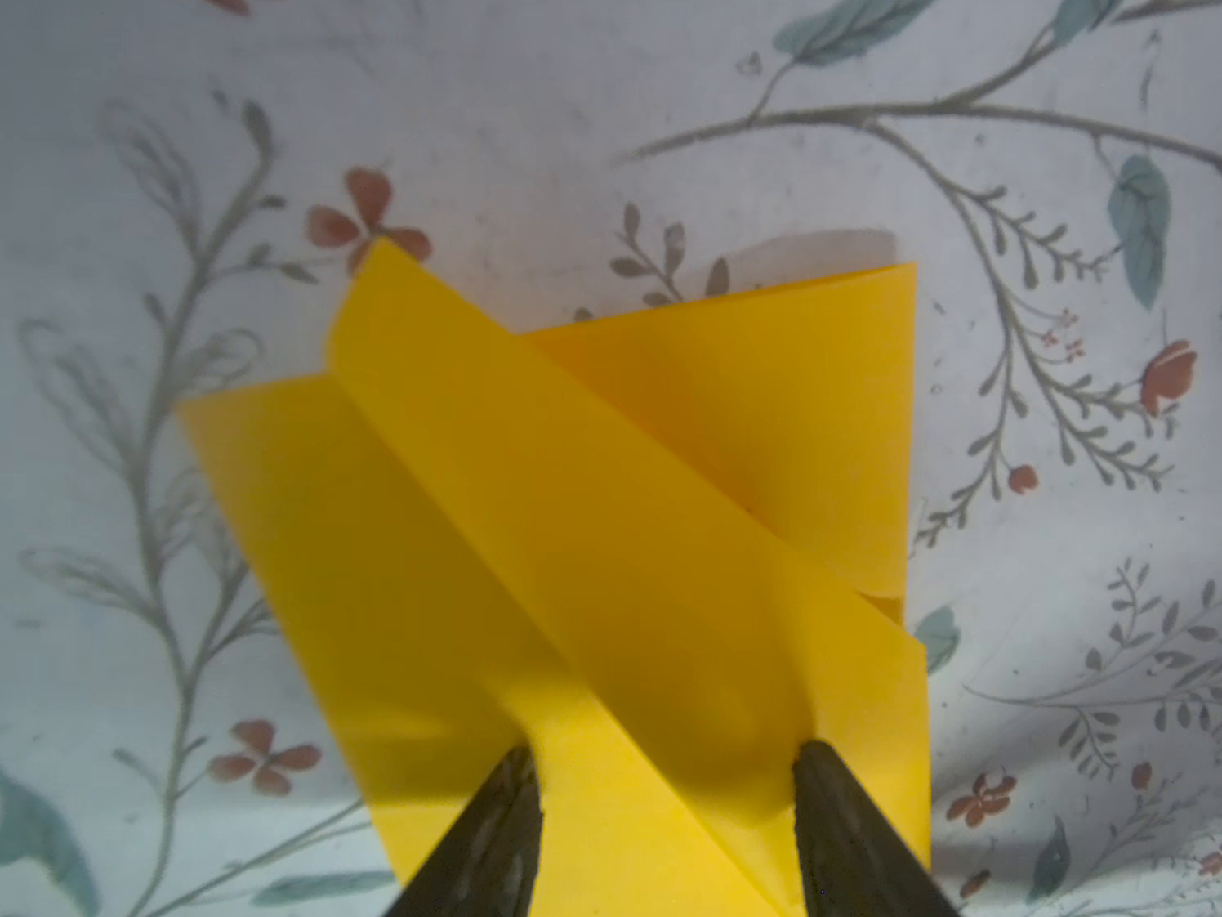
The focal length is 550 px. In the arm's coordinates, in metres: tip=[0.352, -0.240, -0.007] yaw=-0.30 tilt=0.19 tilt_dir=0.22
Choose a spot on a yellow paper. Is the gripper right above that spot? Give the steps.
Yellow paper: pixel (568, 536)
Where the gripper would land: (666, 769)
Error right in the image ≈ -0.013 m
Error up in the image ≈ 0.043 m
Image right, in the arm's axes = (cos(yaw), sin(yaw)) = (cos(-0.30), sin(-0.30)) = (0.955, -0.296)
Image up, in the arm's axes = (-sin(yaw), cos(yaw)) = (0.296, 0.955)
Move = error right * image right + error up * image up = -0.013 * (0.955, -0.296) + 0.043 * (0.296, 0.955) = (0.000, 0.045) m
New position = tip + move = (0.352, -0.240) + (0.000, 0.045) = (0.352, -0.195) m
Length of the move = sqrt(0.000^2 + 0.045^2) = 0.045 m
Lined up (within 0.02 m)? 0.045 >= 0.02, so no
